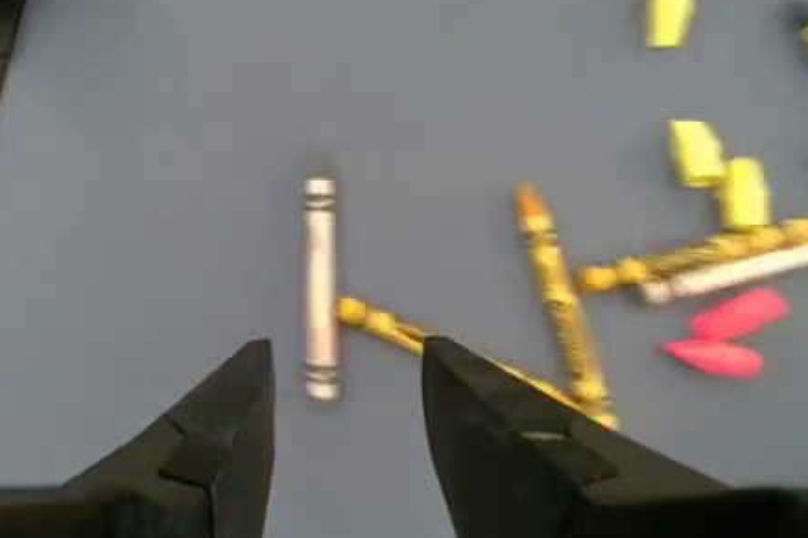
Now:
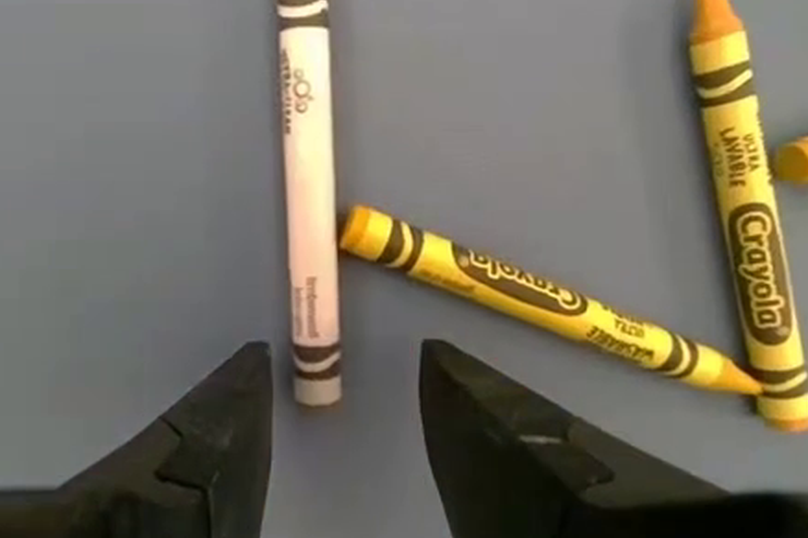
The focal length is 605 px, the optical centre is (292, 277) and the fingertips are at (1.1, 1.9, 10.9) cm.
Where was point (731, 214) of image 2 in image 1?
[545, 306]
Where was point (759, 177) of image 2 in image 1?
[559, 287]
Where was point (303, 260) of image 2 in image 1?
[315, 320]
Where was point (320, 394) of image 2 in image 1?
[326, 392]
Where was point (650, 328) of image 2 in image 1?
[513, 369]
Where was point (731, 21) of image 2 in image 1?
[540, 208]
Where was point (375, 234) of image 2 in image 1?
[353, 310]
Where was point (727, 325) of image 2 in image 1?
[558, 370]
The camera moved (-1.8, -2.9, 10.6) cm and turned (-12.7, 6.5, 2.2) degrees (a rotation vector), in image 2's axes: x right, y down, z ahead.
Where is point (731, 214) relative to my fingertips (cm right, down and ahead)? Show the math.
Match in image 1: (545, 306)
Lens distortion: small
Without the rotation = (545, 306) rotated by (12.7, -6.5, -2.2) degrees = (469, 164)
Disparity in x = 469 - 731 = -262 px
Pixels from centre = 469 - 292 = 177 px
Depth = (focal length * move right - pixels from centre * move ahead) / disparity = (605 * (-1.8) - 177 * 10.6) / (-262) = (-1089 - 1876.2) / (-262) = -2965.2 / (-262) = 11.3 cm
Right of the camera = (x - centre x) * depth / focal length = (731 - 292) * 11.3 / 605 = 8.2 cm
Down from the camera = (y - centre y) * depth / focal length = (214 - 277) * 11.3 / 605 = -1.2 cm
Offset = (right, down, depth) - fingertips = (8.2, -1.2, 11.3) - (1.1, 1.9, 10.9) = (7.1, -3.1, 0.4) cm
If I closed now, would that point be between the fingertips? no
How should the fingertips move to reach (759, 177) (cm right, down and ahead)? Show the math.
Match in image 1: (559, 287)
Lens distortion: small
Without the rotation = (559, 287) rotated by (12.7, -6.5, -2.2) degrees = (483, 145)
Disparity in x = 483 - 759 = -276 px
Pixels from centre = 483 - 292 = 191 px
Depth = (focal length * move right - pixels from centre * move ahead) / disparity = (605 * (-1.8) - 191 * 10.6) / (-276) = (-1089 - 2024.6) / (-276) = -3113.6 / (-276) = 11.3 cm
Right of the camera = (x - centre x) * depth / focal length = (759 - 292) * 11.3 / 605 = 8.7 cm
Down from the camera = (y - centre y) * depth / focal length = (177 - 277) * 11.3 / 605 = -1.9 cm
Offset = (right, down, depth) - fingertips = (8.7, -1.9, 11.3) - (1.1, 1.9, 10.9) = (7.6, -3.8, 0.4) cm
If I closed now, would that point be between the fingertips? no
